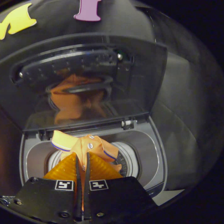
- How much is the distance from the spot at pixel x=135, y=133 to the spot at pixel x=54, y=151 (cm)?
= 20.9
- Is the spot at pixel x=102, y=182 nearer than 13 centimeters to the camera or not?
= Yes
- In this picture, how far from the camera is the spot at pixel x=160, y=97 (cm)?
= 54.1
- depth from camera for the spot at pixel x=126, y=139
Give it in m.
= 0.250
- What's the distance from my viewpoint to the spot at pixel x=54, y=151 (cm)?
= 20.9
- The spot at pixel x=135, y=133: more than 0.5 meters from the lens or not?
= No
